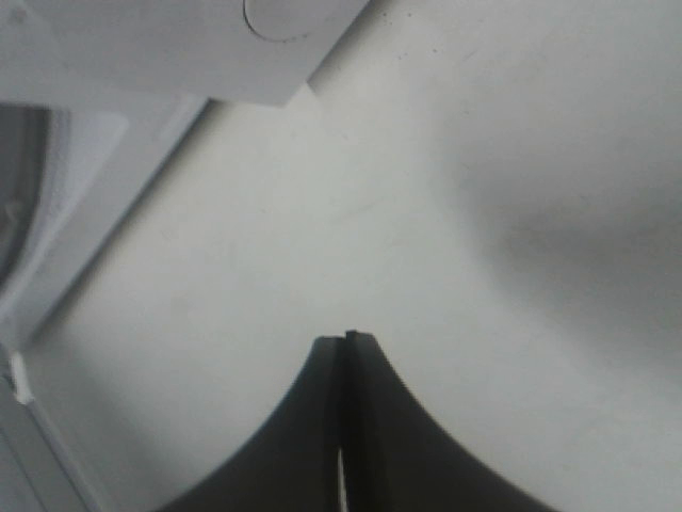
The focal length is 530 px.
Which one is more distant from the lens: point 461,238 or point 258,191? Answer: point 258,191
which one closer to camera, point 292,276 or point 422,481? Answer: point 422,481
Point 339,98 is how far from the camera (cm)? Answer: ~20.9 centimetres
Tell me the distance from the camera to point 635,121. Report lengths in cm. Answer: ~14.4 centimetres
